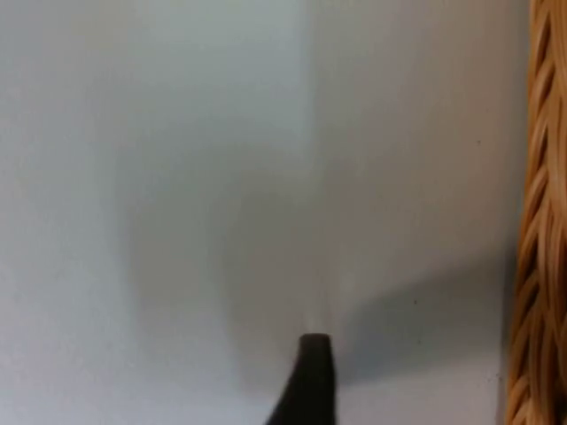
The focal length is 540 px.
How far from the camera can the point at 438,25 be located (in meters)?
0.12

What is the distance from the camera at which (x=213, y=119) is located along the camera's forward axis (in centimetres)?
10.8

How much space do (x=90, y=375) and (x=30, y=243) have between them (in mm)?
30

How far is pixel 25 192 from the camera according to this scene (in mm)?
102

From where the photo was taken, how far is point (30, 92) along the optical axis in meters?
0.10

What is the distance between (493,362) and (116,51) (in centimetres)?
11.2

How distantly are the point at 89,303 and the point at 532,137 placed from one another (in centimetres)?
9.8

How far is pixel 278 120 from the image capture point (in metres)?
0.11

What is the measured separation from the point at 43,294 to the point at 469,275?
0.09 meters

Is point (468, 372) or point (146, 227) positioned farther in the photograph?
point (468, 372)

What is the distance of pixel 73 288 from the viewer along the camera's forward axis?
108 millimetres

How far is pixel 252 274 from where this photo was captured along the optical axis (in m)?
0.12

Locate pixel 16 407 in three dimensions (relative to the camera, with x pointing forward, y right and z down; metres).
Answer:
(0.110, -0.054, 0.037)

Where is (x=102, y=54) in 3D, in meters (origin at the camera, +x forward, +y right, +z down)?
(0.101, -0.034, -0.031)

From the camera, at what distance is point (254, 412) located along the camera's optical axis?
0.12 meters

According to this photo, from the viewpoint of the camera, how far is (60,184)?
0.10 m

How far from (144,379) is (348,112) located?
7.1 cm

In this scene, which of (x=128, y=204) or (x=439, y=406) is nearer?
(x=128, y=204)

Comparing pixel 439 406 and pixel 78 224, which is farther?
pixel 439 406

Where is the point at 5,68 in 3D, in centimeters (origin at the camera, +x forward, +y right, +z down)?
(9.7, -5.0, -2.7)
